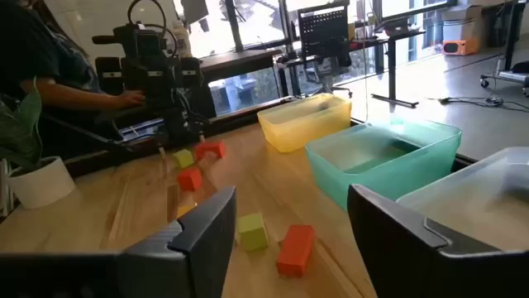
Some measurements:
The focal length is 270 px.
In the frame, the teal bin seen at (405, 162) relative to the orange block seen at (298, 242) is on the right.
compared to the teal bin seen at (405, 162), the light green block seen at (252, 232) is more to the left in this shot.
Vertical direction in the photo, the orange block seen at (298, 242) to the teal bin seen at (405, 162): up.
